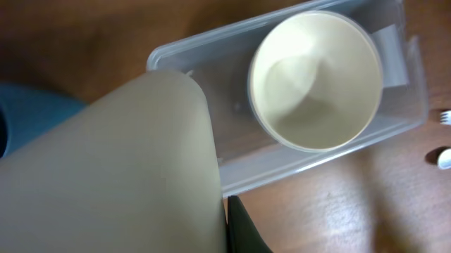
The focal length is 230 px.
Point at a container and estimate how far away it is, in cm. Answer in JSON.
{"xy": [212, 55], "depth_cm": 34.9}
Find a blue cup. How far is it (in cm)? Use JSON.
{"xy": [35, 109], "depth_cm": 21.2}
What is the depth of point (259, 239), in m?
0.060
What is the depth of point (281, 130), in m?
0.326
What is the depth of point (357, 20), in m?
0.317
